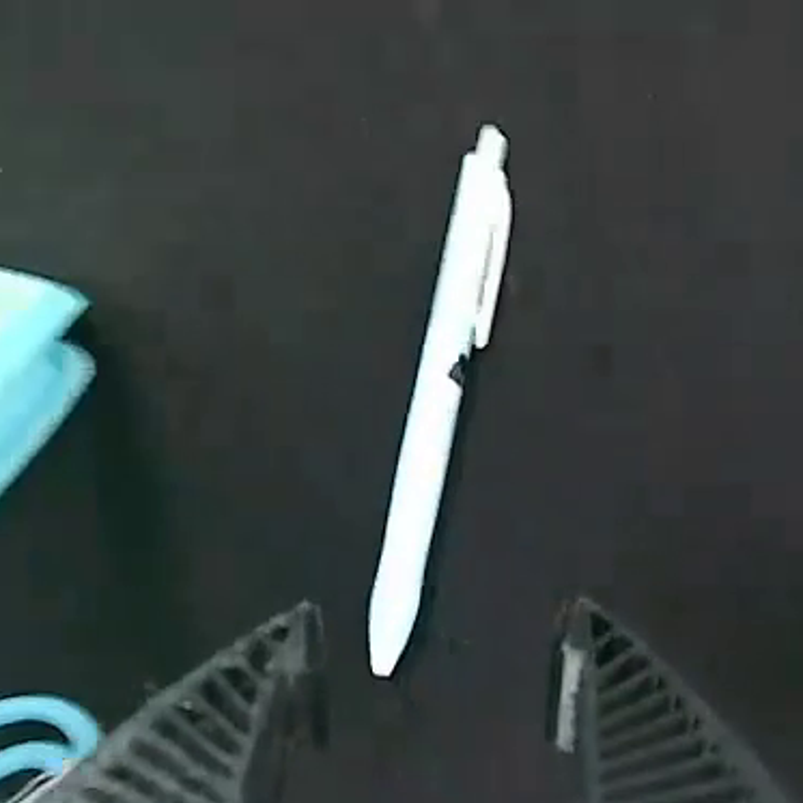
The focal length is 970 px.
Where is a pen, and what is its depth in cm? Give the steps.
Position in the image: (440, 399)
Edges: (385, 676), (500, 133)
Size in the image = √((500 - 385)² + (676 - 133)²) = 555 px
Real size ≈ 15.0 cm
Distance = focal length × real size / size in the image = 970 × 15.0 / 555 = 26.2 cm
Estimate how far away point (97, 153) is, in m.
0.269
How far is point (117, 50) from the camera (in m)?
0.277
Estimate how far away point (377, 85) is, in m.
0.272
